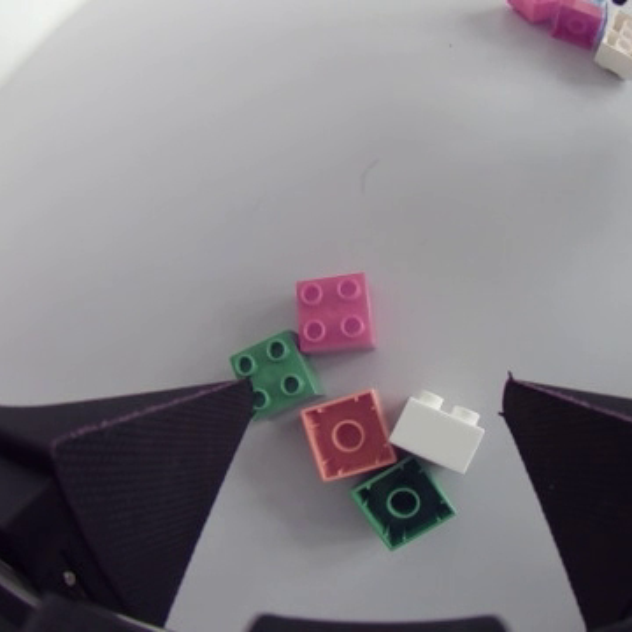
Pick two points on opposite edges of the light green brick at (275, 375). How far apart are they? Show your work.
Actual size ≈ 3.2 cm
Opposite edges: (260, 342), (291, 411)
Apparent size = √((291 − 260)² + (411 − 342)²) = 76 px
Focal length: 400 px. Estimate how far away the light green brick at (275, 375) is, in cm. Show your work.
Distance from the camera = focal length × actual size / apparent size = 400 × 3.2 / 76 = 16.8 cm
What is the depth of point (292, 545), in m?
0.16
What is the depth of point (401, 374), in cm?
17.7
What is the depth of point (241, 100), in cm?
23.3
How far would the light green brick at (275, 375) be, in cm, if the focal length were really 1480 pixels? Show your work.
Distance from the camera = focal length × actual size / apparent size = 1480 × 3.2 / 76 = 62.3 cm
